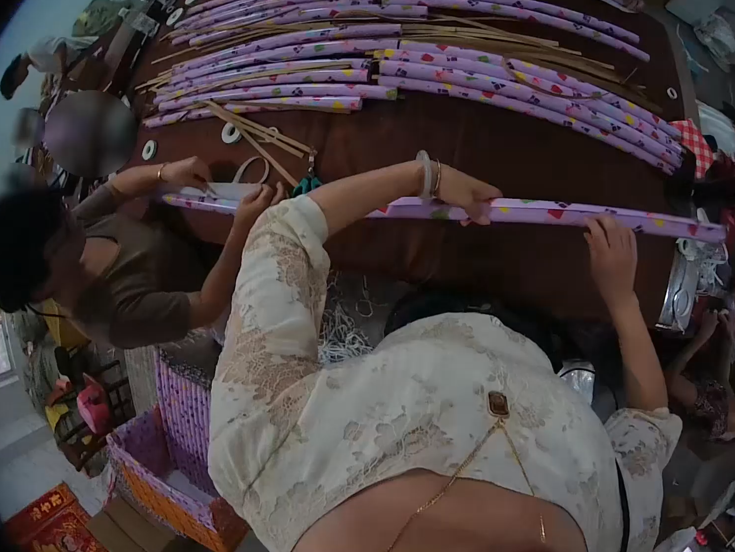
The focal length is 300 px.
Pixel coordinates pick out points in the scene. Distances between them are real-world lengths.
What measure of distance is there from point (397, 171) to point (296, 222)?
0.446 feet

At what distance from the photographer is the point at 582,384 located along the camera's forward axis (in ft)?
2.327

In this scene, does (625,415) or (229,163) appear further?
(229,163)

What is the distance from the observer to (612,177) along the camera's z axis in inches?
27.79

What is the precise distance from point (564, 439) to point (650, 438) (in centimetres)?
18.7

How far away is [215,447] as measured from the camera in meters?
0.153

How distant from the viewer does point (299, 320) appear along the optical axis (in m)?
0.257

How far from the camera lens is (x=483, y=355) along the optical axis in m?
0.263

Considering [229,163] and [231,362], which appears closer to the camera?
[231,362]

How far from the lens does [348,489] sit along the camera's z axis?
0.473ft

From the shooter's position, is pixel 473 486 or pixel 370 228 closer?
pixel 473 486

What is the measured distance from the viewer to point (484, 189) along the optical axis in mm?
386

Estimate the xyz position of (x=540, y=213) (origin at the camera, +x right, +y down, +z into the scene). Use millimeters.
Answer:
(246, -90, 377)

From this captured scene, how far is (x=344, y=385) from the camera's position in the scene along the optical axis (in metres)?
0.208

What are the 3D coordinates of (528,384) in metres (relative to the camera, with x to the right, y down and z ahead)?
(0.145, 0.100, 0.236)

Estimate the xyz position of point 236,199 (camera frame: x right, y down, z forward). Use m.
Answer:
(-0.296, -0.169, 0.623)

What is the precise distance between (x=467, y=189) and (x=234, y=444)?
14.94 inches

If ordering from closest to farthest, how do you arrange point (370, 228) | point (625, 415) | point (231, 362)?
1. point (231, 362)
2. point (625, 415)
3. point (370, 228)

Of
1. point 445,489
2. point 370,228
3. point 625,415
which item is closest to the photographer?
point 445,489

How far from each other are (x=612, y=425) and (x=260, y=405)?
0.416 m

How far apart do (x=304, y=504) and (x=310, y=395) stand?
76 millimetres

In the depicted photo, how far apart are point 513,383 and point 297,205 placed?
0.934 ft

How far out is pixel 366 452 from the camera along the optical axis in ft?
0.545
